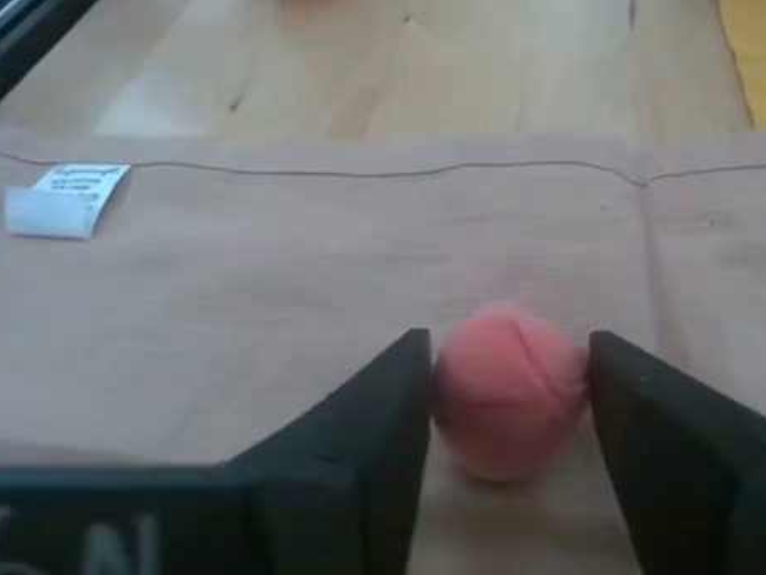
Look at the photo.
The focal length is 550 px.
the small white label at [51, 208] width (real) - 2.9 centimetres
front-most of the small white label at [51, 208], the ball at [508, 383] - the ball
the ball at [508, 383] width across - 2.8 centimetres
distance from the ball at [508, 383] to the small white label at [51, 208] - 14.8 centimetres
